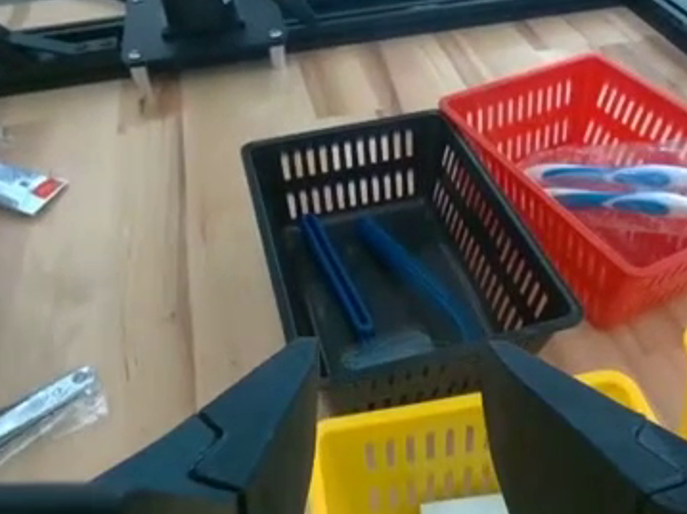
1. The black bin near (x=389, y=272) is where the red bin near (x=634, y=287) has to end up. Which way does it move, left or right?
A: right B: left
B: left
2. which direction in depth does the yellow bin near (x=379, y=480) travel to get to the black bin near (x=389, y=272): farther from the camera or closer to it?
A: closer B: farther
B: farther
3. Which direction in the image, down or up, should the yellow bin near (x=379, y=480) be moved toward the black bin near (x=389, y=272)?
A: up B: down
A: up
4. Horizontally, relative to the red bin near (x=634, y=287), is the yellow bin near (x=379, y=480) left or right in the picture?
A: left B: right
A: left
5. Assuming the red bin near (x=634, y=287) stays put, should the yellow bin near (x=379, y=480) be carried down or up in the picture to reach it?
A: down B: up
B: up
